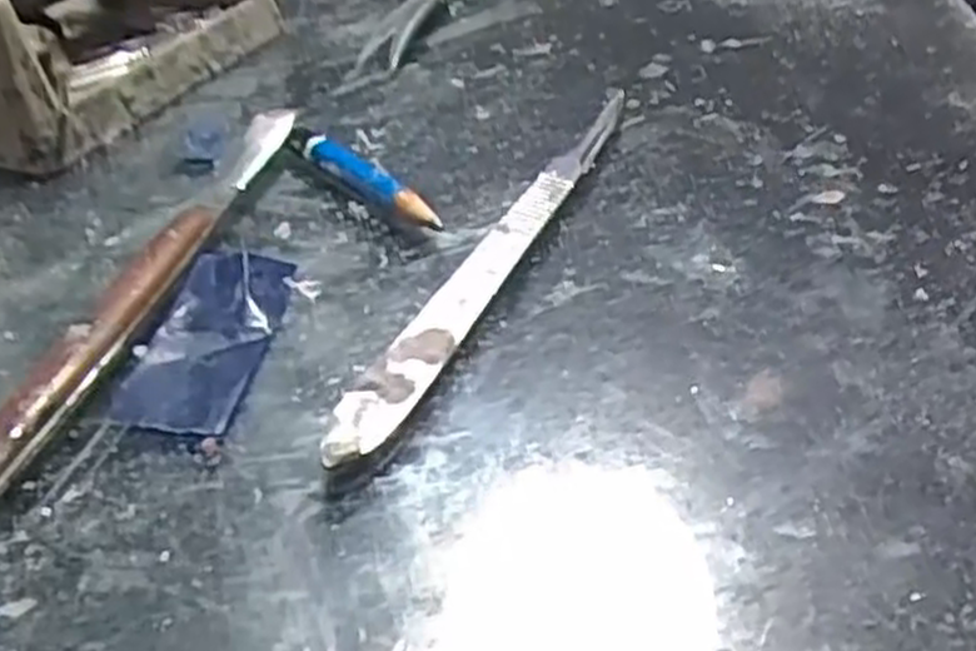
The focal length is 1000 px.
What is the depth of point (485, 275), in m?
0.220
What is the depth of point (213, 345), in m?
0.193
